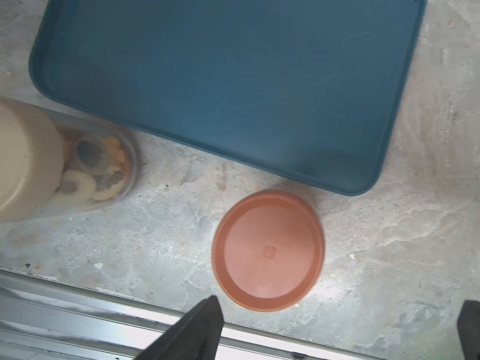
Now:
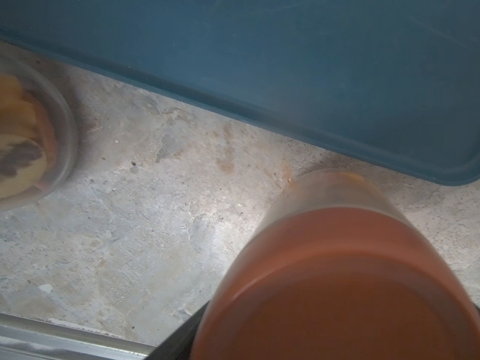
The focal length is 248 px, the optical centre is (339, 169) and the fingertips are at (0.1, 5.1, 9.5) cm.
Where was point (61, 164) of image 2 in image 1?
[128, 184]
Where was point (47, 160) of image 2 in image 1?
[124, 181]
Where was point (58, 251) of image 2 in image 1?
[111, 240]
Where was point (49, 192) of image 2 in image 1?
[115, 202]
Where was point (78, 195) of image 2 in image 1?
[129, 204]
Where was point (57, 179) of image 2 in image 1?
[123, 193]
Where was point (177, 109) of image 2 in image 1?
[196, 155]
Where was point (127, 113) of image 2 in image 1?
[167, 157]
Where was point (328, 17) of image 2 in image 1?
[280, 109]
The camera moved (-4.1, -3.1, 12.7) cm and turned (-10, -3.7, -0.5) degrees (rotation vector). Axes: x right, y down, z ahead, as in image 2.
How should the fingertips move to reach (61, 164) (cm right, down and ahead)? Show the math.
Same point in image 1: (128, 184)
Lens distortion: small
With the camera's turn undone = (128, 184) rotated by (10, 3.7, 0.5) degrees = (153, 139)
Disparity in x = 153 − 61 = 92 px
Pixels from centre = 153 − 339 = -186 px
Depth = (focal length × move right − pixels from centre × move ahead) ÷ disparity = (248 × (-4.1) − (-186) × 12.7) ÷ 92 = (-1016.8 − (-2362.2)) ÷ 92 = 1345.4 ÷ 92 = 14.6 cm
Right of the camera = (x − centre x) × depth ÷ focal length = (61 − 339) × 14.6 ÷ 248 = -16.4 cm
Down from the camera = (y − centre y) × depth ÷ focal length = (164 − 169) × 14.6 ÷ 248 = -0.3 cm
From the fingertips = (right, down, depth) − fingertips = (-16.4, -0.3, 14.6) − (0.1, 5.1, 9.5) = (-16.5, -5.4, 5.1) cm
Would the fingertips close on that exact spot? no
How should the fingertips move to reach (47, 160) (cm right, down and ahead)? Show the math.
Same point in image 1: (124, 181)
Lens distortion: small
With the camera's turn undone = (124, 181) rotated by (10, 3.7, 0.5) degrees = (149, 136)
Disparity in x = 149 − 47 = 102 px
Pixels from centre = 149 − 339 = -190 px
Depth = (focal length × move right − pixels from centre × move ahead) ÷ disparity = (248 × (-4.1) − (-190) × 12.7) ÷ 102 = (-1016.8 − (-2413)) ÷ 102 = 1396.2 ÷ 102 = 13.7 cm
Right of the camera = (x − centre x) × depth ÷ focal length = (47 − 339) × 13.7 ÷ 248 = -16.1 cm
Down from the camera = (y − centre y) × depth ÷ focal length = (160 − 169) × 13.7 ÷ 248 = -0.5 cm
From the fingertips = (right, down, depth) − fingertips = (-16.1, -0.5, 13.7) − (0.1, 5.1, 9.5) = (-16.2, -5.6, 4.2) cm
Would the fingertips close on that exact spot? no
